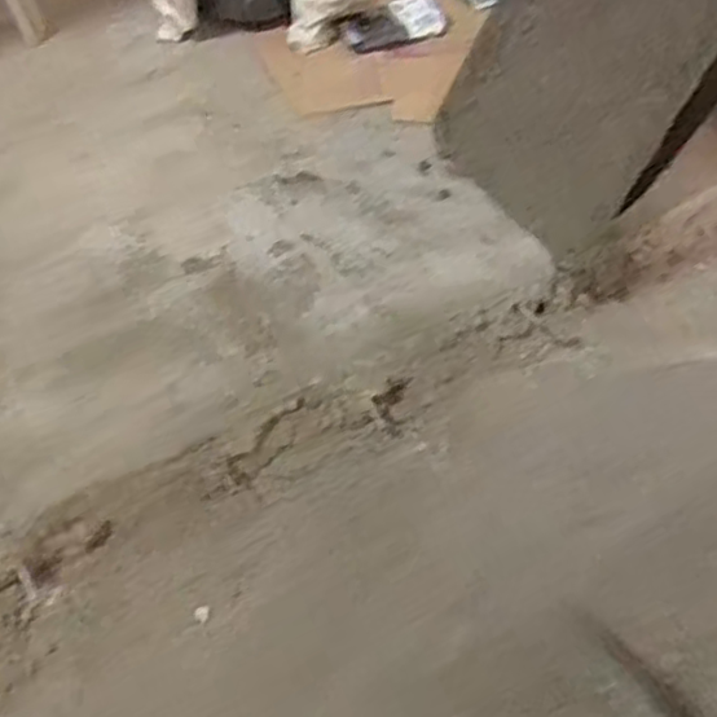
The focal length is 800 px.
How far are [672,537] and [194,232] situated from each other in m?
0.56

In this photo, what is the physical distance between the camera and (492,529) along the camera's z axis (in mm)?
712

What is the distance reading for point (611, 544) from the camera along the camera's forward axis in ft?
2.34

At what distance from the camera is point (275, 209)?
89.6 cm

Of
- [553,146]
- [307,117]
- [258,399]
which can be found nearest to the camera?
[258,399]

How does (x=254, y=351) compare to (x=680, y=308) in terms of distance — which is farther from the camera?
(x=680, y=308)

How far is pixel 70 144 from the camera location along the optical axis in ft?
3.19

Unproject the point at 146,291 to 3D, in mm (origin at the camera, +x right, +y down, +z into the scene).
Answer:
(-213, -67, 812)

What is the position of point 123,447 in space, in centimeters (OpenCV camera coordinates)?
(-20.7, 7.8, 70.9)

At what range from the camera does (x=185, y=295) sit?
811mm

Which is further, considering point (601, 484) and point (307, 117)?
point (307, 117)

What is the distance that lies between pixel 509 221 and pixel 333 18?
439 millimetres

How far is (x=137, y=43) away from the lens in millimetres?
1122

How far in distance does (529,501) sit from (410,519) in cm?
11.1

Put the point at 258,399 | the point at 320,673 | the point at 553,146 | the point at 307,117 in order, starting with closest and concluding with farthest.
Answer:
the point at 320,673 → the point at 258,399 → the point at 553,146 → the point at 307,117

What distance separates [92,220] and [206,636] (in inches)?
18.42

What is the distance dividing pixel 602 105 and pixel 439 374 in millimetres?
311

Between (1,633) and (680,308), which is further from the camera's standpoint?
(680,308)

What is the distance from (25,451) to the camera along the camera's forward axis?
69.8 centimetres

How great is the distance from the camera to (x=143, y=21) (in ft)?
3.78

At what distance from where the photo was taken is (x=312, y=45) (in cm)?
109.1

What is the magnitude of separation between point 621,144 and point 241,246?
395mm

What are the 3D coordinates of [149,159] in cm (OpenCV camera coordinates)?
(-24.5, -23.3, 94.7)
